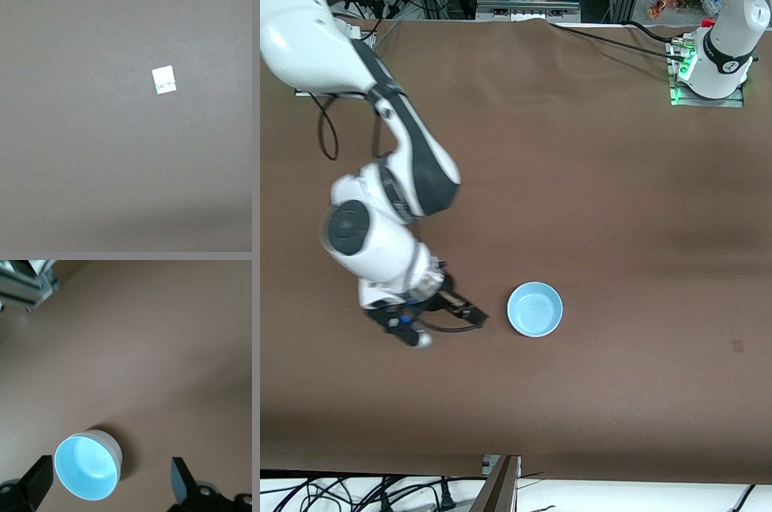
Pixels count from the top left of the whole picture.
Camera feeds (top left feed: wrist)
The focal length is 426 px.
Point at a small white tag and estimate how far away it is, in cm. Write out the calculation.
Position in the image: (164, 78)
Edge pixels: (161, 67), (167, 92)
Apparent span = √((167 - 161)² + (92 - 67)²) = 26 px
Physical span ≈ 3.2 cm
Distance from the camera = focal length × physical span / apparent span = 426 × 3.2 / 26 = 52.4 cm
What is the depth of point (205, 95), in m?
0.515
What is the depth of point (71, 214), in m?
0.541
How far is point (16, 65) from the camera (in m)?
0.524
